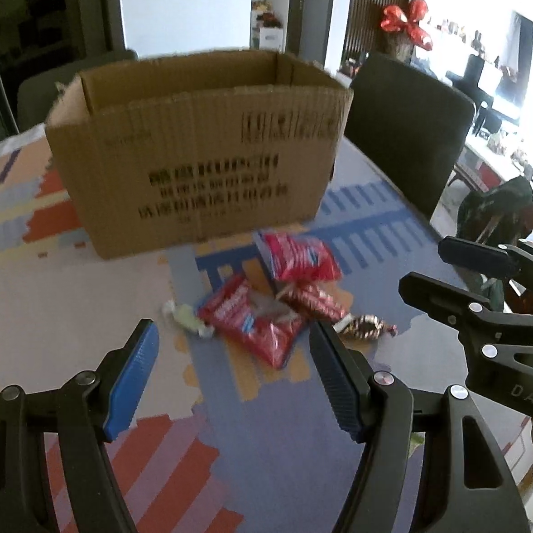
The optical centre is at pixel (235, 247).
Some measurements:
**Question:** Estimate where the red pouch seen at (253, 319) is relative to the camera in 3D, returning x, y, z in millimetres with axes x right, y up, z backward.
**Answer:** (15, -51, -209)

